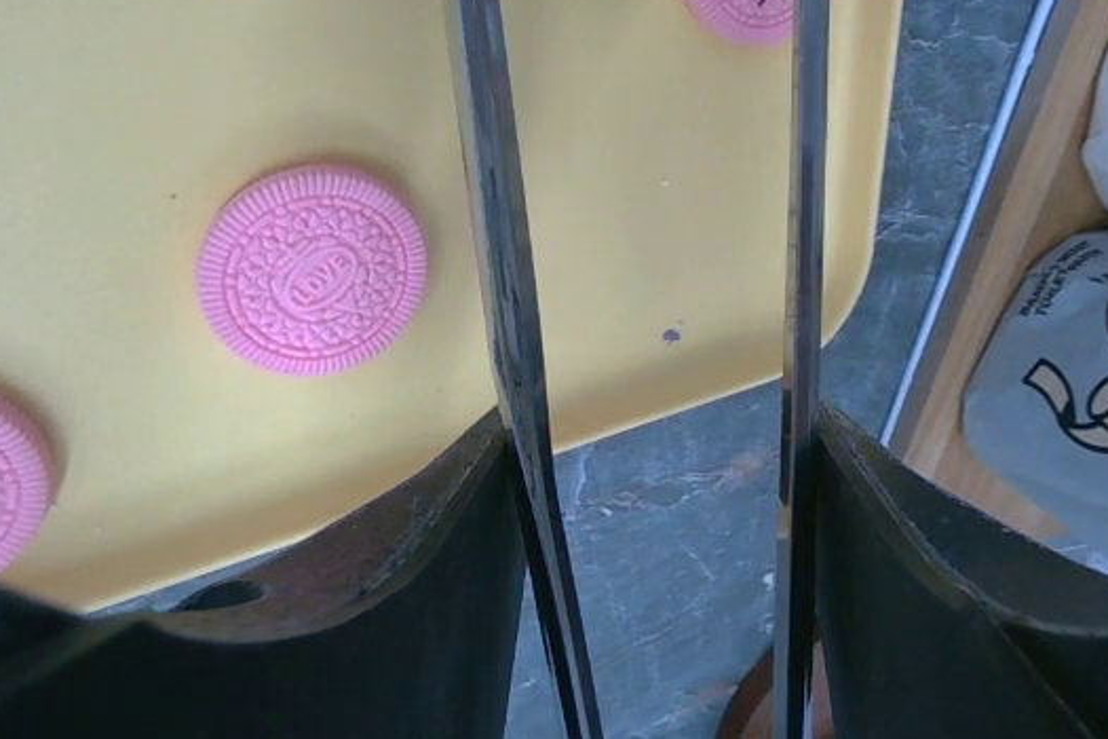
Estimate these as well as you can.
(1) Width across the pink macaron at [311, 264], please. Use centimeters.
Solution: 4.3
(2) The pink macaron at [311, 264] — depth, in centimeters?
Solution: 18.0
